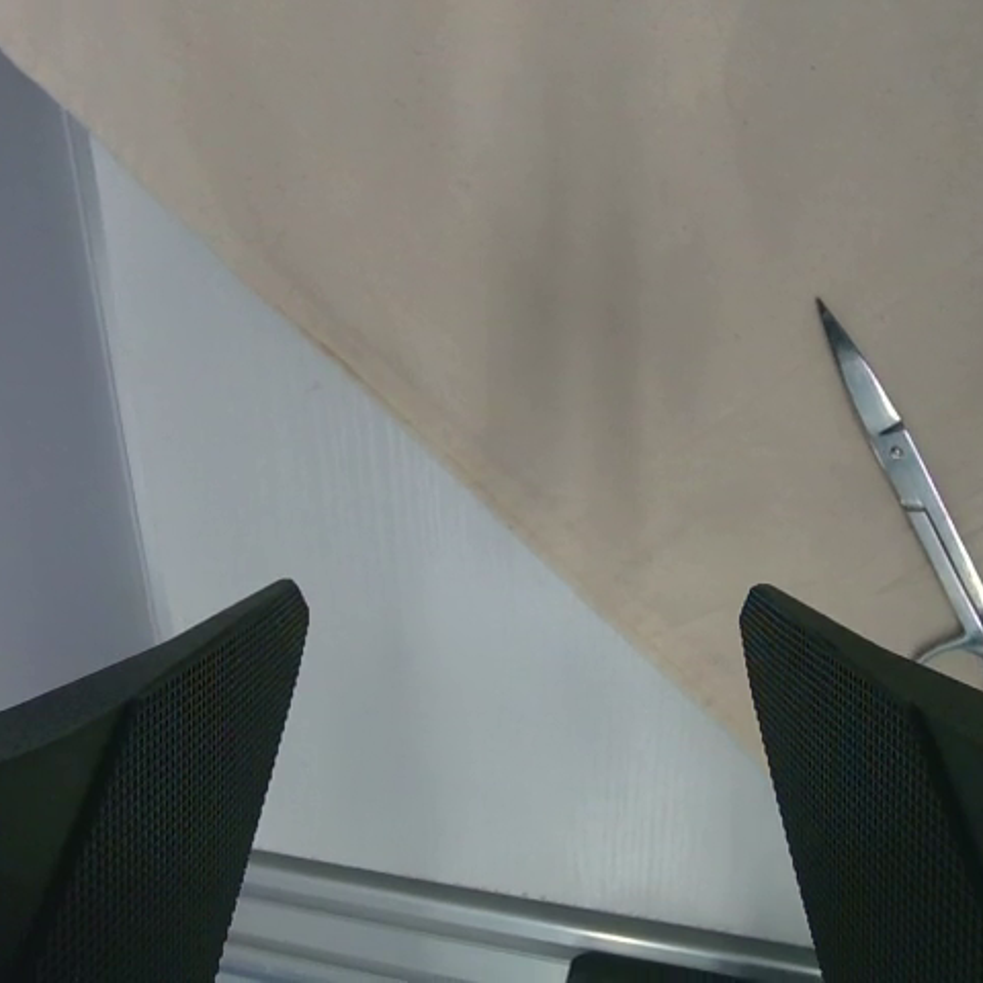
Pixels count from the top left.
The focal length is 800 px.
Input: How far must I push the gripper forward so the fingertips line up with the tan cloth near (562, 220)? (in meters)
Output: 0.124 m.
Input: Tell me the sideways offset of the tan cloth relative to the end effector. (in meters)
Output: 0.010 m right.
